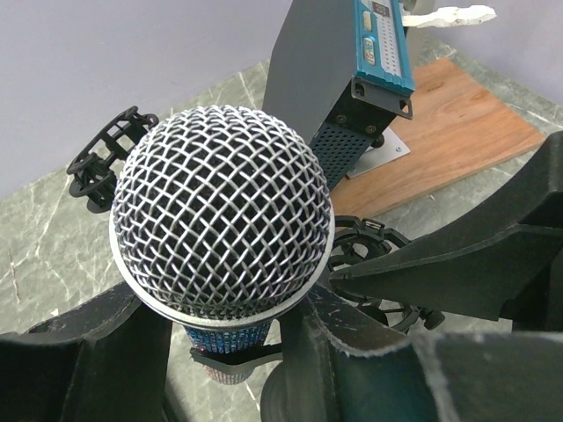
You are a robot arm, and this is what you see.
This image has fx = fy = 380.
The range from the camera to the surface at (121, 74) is 60 centimeters.
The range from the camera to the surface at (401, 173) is 55 centimeters.
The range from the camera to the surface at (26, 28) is 48 centimeters.
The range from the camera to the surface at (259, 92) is 69 centimeters.
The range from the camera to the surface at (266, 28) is 70 centimeters.
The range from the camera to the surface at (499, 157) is 55 centimeters.
